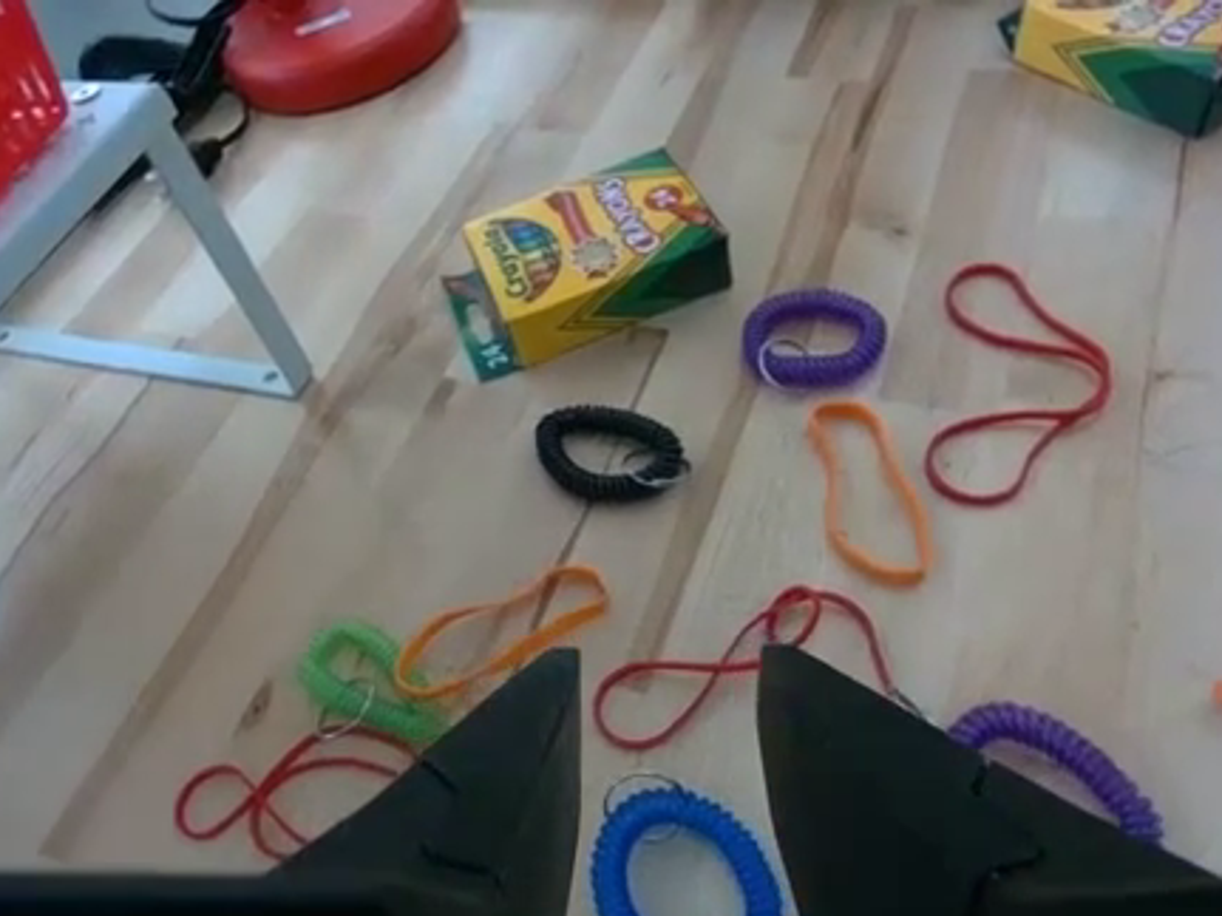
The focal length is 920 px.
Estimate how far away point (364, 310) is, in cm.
42.5
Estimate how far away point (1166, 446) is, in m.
0.30
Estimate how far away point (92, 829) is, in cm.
30.1
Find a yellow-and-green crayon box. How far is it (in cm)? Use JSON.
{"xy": [596, 253], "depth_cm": 37.4}
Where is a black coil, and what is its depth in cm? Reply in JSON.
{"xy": [585, 421], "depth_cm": 35.3}
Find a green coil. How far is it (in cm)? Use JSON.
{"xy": [344, 690], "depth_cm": 30.5}
